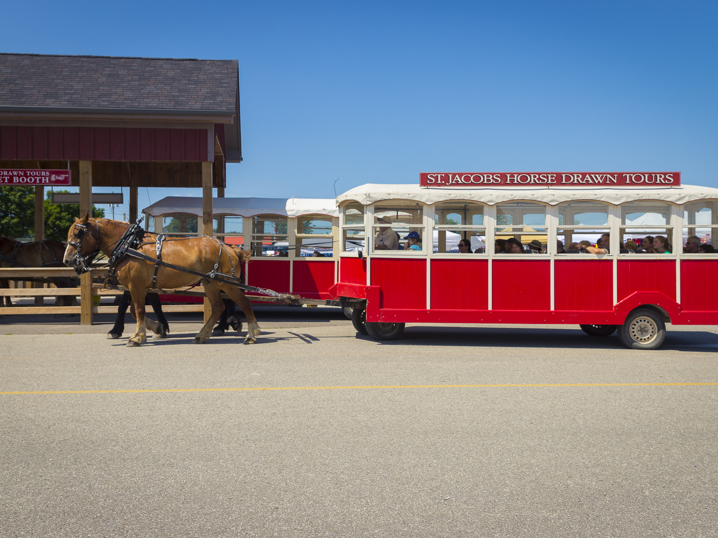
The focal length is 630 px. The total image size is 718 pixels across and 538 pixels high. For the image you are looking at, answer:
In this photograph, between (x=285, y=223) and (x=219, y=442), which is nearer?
(x=219, y=442)

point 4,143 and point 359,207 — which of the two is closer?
point 359,207

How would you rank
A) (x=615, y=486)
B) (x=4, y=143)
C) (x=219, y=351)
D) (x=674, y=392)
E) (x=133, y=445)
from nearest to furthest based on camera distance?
(x=615, y=486) → (x=133, y=445) → (x=674, y=392) → (x=219, y=351) → (x=4, y=143)

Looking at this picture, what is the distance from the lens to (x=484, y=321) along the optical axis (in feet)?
34.3

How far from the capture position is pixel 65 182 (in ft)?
47.4

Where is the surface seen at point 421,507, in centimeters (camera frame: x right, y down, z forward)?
(38, 145, 385)

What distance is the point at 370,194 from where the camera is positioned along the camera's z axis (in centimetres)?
1077

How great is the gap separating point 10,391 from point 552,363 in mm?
6777

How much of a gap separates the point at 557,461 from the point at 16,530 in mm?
3547

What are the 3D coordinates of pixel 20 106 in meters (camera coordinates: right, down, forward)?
(-7.14, -3.44, 13.42)

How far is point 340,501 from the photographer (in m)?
3.92

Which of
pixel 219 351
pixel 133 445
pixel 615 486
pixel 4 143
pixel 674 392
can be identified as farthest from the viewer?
pixel 4 143

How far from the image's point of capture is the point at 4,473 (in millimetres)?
4355

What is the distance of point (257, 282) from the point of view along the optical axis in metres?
15.0

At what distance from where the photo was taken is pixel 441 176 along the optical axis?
1079 cm

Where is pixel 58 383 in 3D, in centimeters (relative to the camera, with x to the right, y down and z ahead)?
(-344, 131, 726)

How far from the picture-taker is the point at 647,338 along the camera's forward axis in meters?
10.5

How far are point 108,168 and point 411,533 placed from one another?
17741mm

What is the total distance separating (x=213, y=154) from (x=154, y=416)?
9.29 m

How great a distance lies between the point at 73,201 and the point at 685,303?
1541 cm

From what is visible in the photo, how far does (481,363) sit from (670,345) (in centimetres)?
448

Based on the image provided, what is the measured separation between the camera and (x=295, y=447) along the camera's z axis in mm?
4966

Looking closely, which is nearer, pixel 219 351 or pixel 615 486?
pixel 615 486
